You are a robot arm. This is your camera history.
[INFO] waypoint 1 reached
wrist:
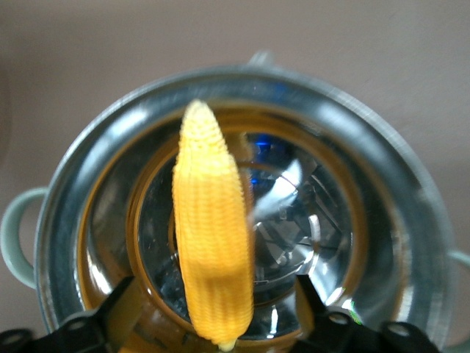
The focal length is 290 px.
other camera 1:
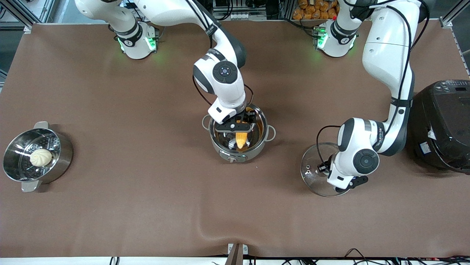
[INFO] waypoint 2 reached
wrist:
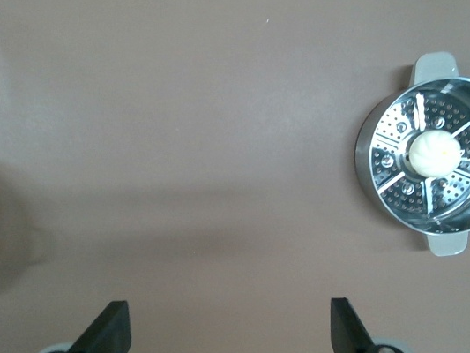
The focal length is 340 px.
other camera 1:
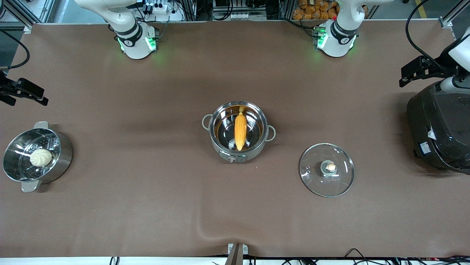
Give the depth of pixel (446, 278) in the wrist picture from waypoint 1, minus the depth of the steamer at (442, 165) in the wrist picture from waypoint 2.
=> -35.9 cm
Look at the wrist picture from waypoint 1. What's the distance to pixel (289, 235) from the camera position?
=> Approximately 22.3 cm
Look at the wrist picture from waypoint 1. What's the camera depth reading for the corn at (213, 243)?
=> Approximately 16.7 cm
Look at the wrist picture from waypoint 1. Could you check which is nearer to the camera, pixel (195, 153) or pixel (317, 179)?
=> Pixel (195, 153)
